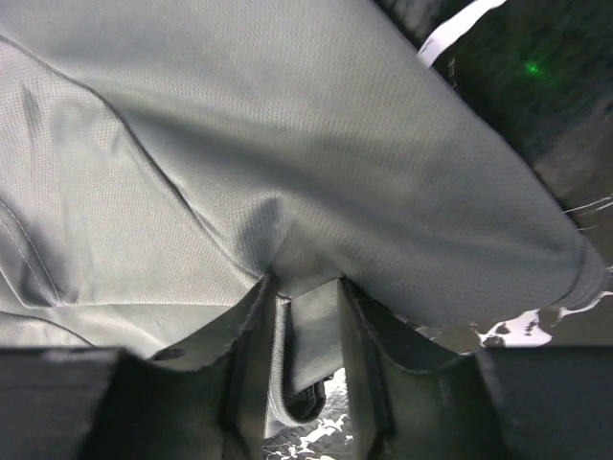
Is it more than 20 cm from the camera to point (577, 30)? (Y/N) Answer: N.
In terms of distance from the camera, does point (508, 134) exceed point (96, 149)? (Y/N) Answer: N.
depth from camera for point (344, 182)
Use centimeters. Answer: Looks like 13 cm.
